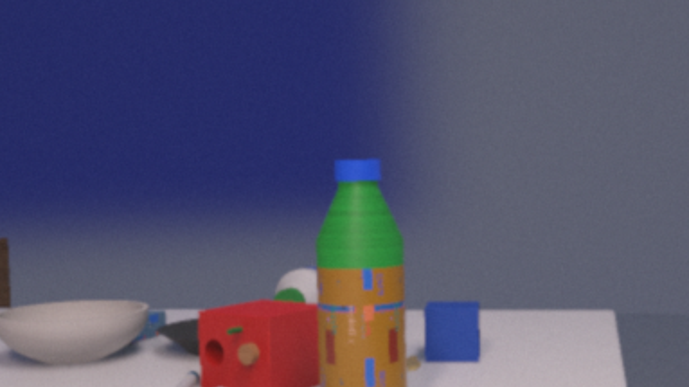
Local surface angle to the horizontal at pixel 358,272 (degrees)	89 deg
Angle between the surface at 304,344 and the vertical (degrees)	0 deg
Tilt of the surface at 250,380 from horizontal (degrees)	90 deg
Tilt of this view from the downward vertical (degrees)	88 deg
